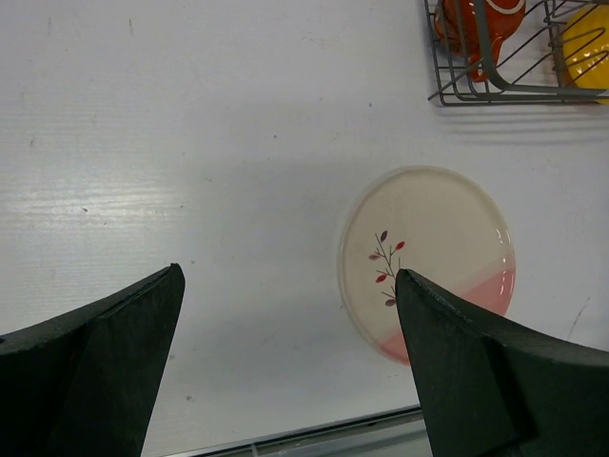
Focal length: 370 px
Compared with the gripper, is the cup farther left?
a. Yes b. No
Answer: b
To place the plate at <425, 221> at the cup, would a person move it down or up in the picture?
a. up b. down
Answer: a
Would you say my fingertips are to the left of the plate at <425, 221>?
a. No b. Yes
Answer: b
